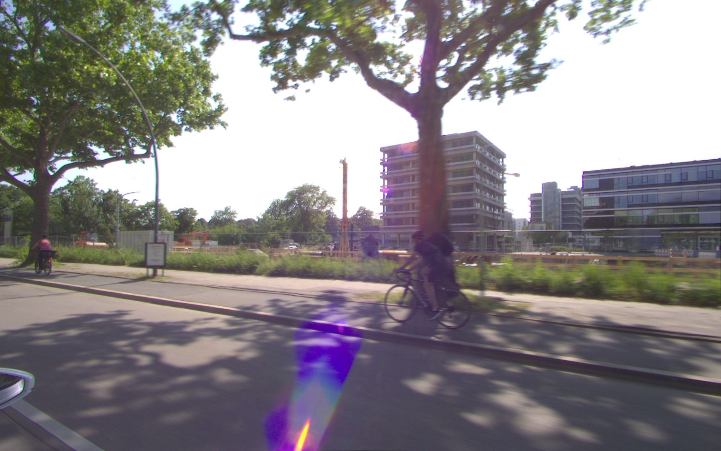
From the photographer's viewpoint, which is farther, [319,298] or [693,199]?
[693,199]

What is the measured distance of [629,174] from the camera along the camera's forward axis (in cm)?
7597

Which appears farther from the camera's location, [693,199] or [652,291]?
[693,199]

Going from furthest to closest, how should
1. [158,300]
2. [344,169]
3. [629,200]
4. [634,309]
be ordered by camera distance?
1. [629,200]
2. [344,169]
3. [158,300]
4. [634,309]

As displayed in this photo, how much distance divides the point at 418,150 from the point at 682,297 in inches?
279

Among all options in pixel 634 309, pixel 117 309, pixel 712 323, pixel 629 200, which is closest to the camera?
pixel 712 323

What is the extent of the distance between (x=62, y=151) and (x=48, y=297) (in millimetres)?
17772

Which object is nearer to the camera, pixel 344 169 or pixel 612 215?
pixel 344 169

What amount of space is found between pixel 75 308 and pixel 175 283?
13.1 feet

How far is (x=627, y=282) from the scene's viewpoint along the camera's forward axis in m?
10.0

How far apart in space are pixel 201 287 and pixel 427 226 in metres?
7.71

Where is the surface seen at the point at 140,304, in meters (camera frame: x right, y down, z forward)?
(-5.81, 1.84, 9.70)

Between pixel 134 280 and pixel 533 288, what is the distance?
13951 millimetres

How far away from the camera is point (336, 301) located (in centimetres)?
915

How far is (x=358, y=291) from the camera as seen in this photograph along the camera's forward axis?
1057 cm

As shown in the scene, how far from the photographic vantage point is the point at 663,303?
8725 mm

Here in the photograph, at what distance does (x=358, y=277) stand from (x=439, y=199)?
5.84 m

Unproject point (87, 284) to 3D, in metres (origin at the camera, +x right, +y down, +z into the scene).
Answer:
(-9.78, 1.78, 13.17)

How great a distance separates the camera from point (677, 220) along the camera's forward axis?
72.2 m

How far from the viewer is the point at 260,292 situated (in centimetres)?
1069

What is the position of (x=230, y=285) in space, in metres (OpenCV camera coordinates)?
(-4.40, 1.70, 12.40)

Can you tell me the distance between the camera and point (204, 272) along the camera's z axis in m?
17.6

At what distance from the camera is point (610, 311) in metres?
7.80
